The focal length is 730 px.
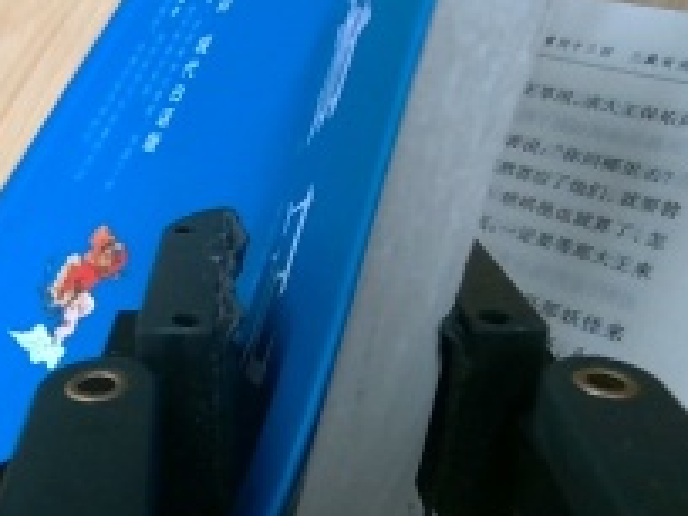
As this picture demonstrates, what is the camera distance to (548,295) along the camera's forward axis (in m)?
0.162

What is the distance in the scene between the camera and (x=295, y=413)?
0.260ft

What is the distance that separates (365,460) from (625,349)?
91mm

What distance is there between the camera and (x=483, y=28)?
89 millimetres

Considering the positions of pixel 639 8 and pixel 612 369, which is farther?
pixel 639 8

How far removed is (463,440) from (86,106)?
0.178 m

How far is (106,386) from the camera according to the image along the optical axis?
0.076m

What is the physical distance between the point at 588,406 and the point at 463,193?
0.091ft

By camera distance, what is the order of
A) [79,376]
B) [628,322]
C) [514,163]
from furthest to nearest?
[514,163], [628,322], [79,376]

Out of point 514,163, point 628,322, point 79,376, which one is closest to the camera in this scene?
point 79,376

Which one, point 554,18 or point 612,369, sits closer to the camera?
point 612,369

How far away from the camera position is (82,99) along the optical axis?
0.730ft

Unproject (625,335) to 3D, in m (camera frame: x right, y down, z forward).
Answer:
(0.056, 0.016, 0.154)

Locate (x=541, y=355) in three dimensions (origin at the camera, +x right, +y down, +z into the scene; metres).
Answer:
(0.021, 0.011, 0.083)

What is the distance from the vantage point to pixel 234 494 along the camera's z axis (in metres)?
0.082

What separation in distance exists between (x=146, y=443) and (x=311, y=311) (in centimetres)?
2.8

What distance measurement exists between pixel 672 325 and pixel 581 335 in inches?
0.67

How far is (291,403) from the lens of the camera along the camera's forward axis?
8.1 centimetres

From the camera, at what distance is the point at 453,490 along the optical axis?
85mm

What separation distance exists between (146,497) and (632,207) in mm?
135

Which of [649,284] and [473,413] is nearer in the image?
[473,413]

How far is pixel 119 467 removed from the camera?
0.062 meters

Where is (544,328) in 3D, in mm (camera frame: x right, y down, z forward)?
(22, 8, 83)
